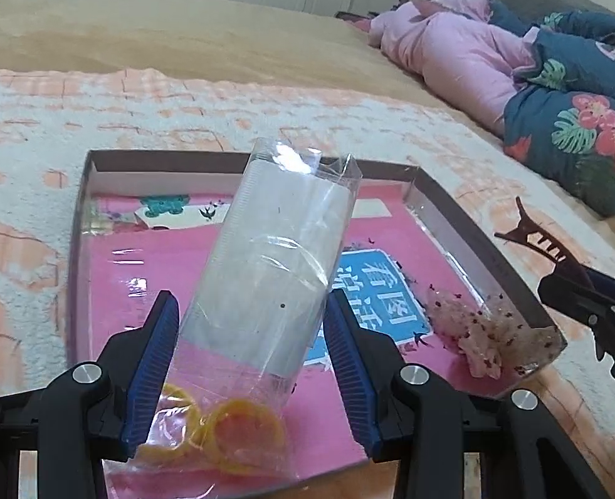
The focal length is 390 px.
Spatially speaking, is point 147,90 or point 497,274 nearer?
point 497,274

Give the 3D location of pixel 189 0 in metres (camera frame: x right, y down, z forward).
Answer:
(-0.384, -0.858, 1.089)

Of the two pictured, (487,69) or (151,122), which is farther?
(487,69)

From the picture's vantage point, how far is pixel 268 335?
4.51 inches

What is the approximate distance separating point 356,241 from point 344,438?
0.16 metres

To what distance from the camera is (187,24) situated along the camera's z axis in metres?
0.77

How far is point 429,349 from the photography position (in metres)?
0.24

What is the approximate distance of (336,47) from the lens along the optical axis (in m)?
1.02

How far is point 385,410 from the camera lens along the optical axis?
0.07m

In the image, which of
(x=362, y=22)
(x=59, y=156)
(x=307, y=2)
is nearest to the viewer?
(x=59, y=156)

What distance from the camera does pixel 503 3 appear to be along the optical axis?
4.221 ft

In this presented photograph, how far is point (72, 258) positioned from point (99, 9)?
3.081ft

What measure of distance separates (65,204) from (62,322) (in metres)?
0.10

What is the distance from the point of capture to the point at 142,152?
0.25 meters

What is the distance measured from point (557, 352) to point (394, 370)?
0.19m

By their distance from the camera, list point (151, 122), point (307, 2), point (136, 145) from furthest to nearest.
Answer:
point (307, 2)
point (151, 122)
point (136, 145)

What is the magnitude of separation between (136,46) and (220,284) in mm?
612

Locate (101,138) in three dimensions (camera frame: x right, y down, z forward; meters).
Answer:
(-0.183, -0.098, 0.300)

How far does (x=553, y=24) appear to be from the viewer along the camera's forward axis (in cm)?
93.0

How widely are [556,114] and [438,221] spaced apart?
0.51 meters

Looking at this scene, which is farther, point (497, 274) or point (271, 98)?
point (271, 98)

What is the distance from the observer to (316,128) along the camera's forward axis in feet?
1.43

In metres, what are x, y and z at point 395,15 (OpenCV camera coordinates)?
(0.326, -0.772, 1.115)
